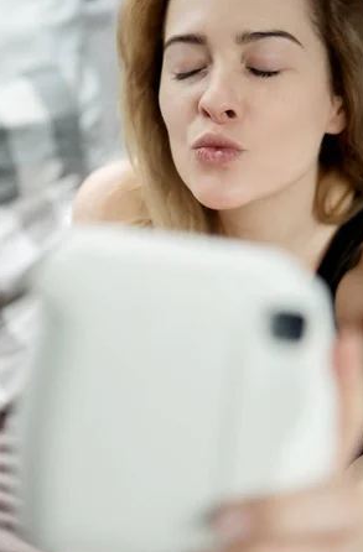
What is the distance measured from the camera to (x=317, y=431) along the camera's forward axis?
0.40 metres

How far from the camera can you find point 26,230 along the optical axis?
142 centimetres

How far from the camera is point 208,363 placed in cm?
38

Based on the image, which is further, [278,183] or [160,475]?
[278,183]

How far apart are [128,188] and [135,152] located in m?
0.09

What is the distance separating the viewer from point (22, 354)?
1264 mm

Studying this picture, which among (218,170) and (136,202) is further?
(136,202)

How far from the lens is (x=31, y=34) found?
1.60m

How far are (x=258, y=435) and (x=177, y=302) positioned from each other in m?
0.07

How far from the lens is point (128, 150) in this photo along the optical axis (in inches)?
39.8

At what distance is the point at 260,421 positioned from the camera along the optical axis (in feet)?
1.27

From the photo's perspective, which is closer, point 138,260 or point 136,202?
point 138,260

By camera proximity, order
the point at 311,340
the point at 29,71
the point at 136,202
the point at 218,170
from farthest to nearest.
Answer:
the point at 29,71 > the point at 136,202 > the point at 218,170 > the point at 311,340

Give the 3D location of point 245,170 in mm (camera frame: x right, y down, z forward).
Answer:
(57, -93, 761)

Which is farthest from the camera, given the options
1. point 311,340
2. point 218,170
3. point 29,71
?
point 29,71

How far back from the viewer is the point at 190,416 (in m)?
0.39

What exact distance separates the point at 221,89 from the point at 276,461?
42 cm

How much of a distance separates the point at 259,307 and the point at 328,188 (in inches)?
23.2

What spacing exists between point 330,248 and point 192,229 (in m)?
0.15

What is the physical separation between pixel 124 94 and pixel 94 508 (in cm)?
66

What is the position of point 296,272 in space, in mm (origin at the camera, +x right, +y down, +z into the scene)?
(51, -1, 388)

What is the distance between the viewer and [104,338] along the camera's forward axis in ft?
1.27

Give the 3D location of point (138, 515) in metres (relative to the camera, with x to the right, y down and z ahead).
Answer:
(-0.02, 0.11, 0.40)
